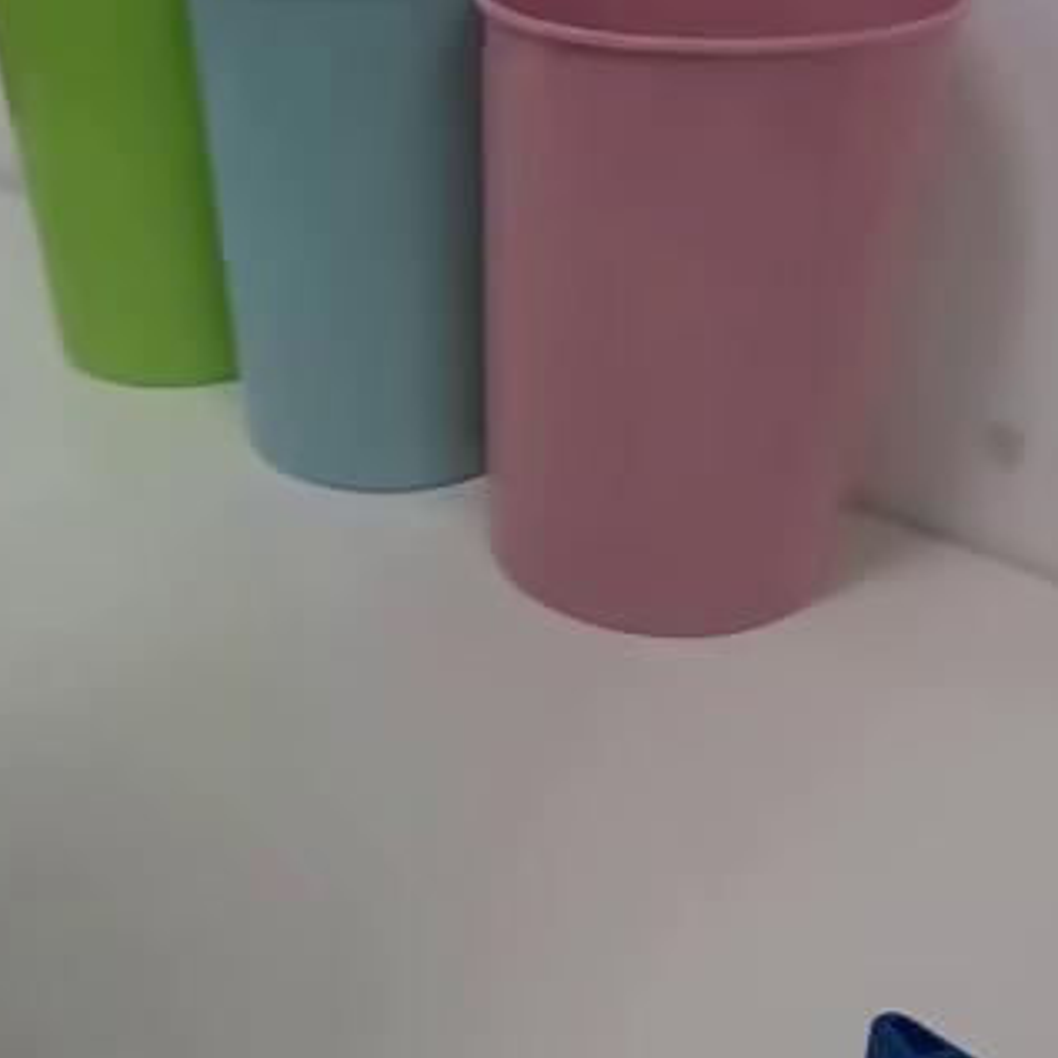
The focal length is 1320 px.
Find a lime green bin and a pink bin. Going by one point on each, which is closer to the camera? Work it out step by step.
Lime green bin: pixel (85, 15), depth ≈ 58.7 cm
Pink bin: pixel (692, 225), depth ≈ 41.7 cm
Depths: 41.7 < 58.7
Closer: pink bin
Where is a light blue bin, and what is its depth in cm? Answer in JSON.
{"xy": [342, 91], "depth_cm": 49.9}
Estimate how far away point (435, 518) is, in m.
0.595
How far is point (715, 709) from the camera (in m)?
0.486
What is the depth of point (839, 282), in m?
0.435
